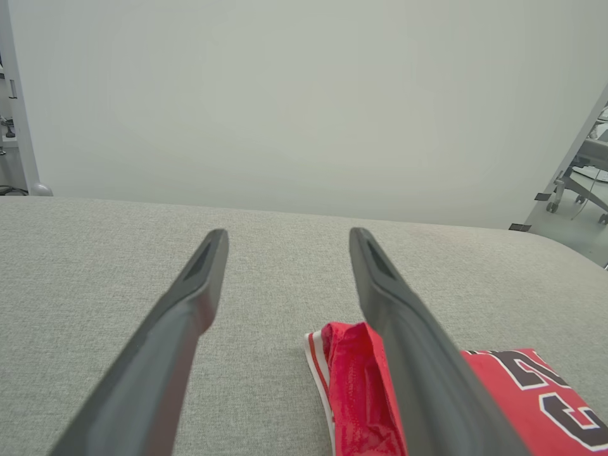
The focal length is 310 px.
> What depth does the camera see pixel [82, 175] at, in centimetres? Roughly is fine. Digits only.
62
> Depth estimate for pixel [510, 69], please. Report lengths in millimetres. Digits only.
627
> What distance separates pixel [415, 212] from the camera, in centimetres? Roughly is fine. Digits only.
78
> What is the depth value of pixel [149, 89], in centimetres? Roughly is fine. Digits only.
55
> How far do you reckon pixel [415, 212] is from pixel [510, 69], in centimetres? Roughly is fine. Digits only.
35
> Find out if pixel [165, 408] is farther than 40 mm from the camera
Yes
